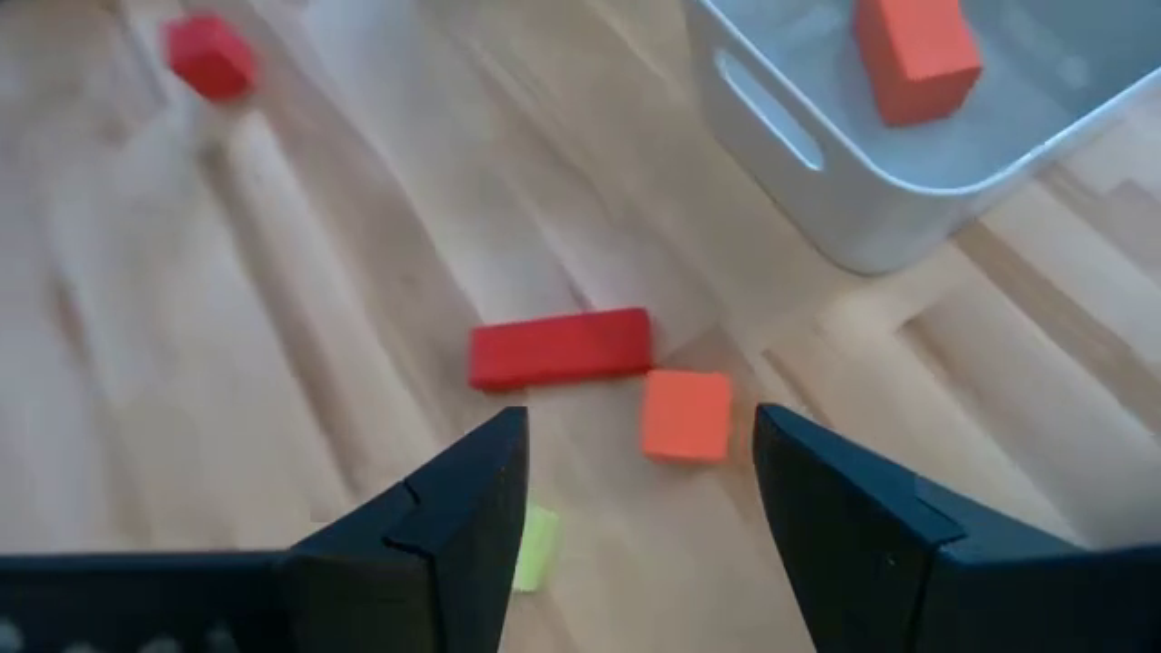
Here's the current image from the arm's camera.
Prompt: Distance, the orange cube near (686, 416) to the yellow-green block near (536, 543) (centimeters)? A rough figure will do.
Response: 8 centimeters

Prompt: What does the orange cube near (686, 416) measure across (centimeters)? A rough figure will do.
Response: 3 centimeters

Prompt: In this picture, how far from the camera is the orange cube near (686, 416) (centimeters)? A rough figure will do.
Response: 21 centimeters

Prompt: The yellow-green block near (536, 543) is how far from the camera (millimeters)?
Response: 225 millimeters

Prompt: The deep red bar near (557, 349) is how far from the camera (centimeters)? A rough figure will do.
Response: 24 centimeters

